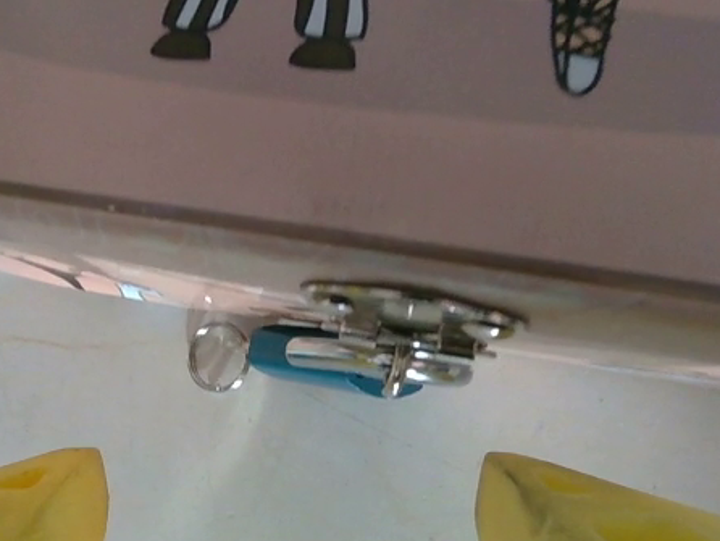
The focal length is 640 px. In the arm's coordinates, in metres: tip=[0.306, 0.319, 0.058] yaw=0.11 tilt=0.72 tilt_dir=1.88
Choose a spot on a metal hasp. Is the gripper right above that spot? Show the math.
Metal hasp: at (401, 335)
Where the gripper would land: (325, 459)
Offset right in the image ≈ 0.016 m
Offset up in the image ≈ 0.020 m
Image right, in the arm's axes = (cos(yaw), sin(yaw)) = (cos(0.11), sin(0.11)) = (0.994, 0.110)
Image up, in the arm's axes = (-sin(yaw), cos(yaw)) = (-0.110, 0.994)
Move = offset right · image right + offset up · image up = 0.016 · (0.994, 0.110) + 0.020 · (-0.110, 0.994) = (0.014, 0.022) m
New position = tip + move = (0.306, 0.319) + (0.014, 0.022) = (0.320, 0.341) m
Length of the move = √(0.014² + 0.022²) = 0.026 m
Lined up (within 0.02 m)? 0.026 ≥ 0.02, so no
